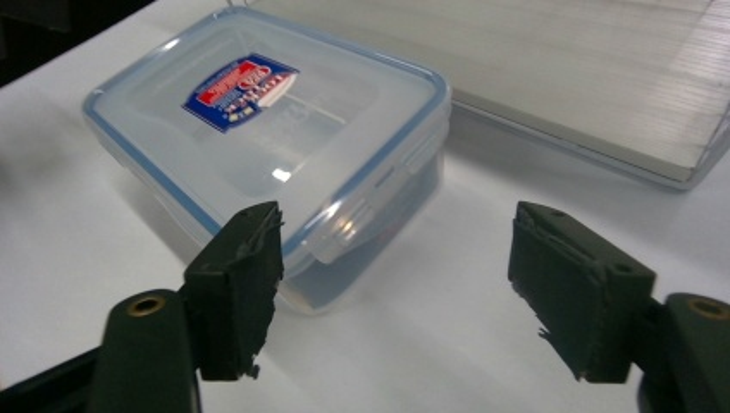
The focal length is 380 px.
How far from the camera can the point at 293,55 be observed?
202 mm

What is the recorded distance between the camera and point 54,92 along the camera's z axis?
1.205ft

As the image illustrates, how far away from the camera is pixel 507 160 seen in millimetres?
219

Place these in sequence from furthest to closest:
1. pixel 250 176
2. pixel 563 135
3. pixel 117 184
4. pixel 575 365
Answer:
1. pixel 117 184
2. pixel 563 135
3. pixel 250 176
4. pixel 575 365

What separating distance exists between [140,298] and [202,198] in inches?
3.68

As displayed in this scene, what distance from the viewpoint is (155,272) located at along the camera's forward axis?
22.5 cm

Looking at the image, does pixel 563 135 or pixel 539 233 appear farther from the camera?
pixel 563 135

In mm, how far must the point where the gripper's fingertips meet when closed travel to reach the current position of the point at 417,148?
60

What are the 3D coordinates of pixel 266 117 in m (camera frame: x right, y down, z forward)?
(-0.046, -0.041, 0.176)

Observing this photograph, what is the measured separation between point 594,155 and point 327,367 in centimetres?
17.9

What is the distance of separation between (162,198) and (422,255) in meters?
0.128

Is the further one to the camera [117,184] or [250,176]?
[117,184]

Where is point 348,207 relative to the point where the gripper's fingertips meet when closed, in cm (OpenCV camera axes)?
(-1.5, -0.6, 3.3)

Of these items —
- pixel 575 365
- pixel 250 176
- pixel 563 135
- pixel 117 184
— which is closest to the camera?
pixel 575 365

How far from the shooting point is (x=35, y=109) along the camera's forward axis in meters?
0.356

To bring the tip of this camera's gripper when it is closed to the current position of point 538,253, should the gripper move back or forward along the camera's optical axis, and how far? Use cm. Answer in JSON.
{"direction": "back", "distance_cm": 2.6}

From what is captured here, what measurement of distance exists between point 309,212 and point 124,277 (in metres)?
0.157

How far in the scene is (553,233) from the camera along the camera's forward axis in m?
0.082

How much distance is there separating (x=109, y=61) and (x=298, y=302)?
0.360 meters

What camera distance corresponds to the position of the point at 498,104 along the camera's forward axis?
0.228 m

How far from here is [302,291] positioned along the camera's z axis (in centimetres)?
19.4

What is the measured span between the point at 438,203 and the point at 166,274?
166 millimetres

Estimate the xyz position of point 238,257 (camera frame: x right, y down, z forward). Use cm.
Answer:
(-2.4, 1.0, 7.1)

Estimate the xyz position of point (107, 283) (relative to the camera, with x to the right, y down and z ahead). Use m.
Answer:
(-0.157, 0.047, 0.227)

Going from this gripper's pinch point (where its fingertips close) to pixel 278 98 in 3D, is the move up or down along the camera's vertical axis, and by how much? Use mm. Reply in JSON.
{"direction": "up", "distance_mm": 59}

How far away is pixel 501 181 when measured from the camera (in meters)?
0.211

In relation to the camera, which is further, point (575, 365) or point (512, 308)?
point (512, 308)
